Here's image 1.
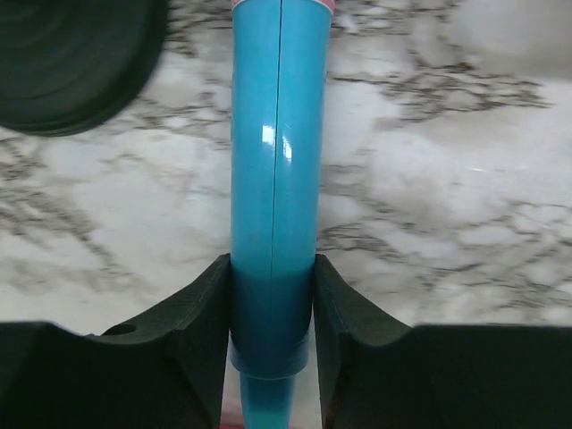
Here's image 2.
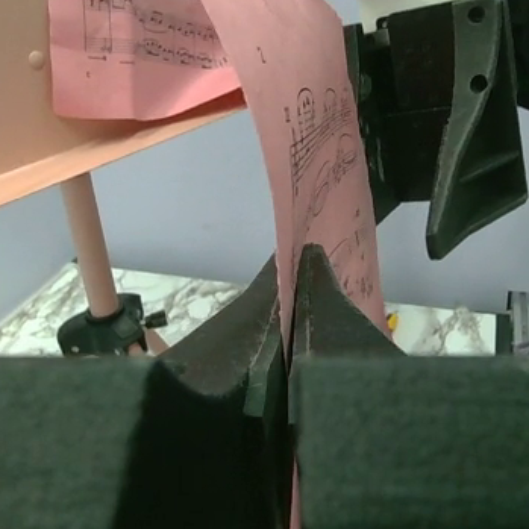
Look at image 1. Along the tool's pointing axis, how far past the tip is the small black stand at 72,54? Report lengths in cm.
approximately 5.5cm

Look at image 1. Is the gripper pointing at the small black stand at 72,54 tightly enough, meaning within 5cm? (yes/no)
no

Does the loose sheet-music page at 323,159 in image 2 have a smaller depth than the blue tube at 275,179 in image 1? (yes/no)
no

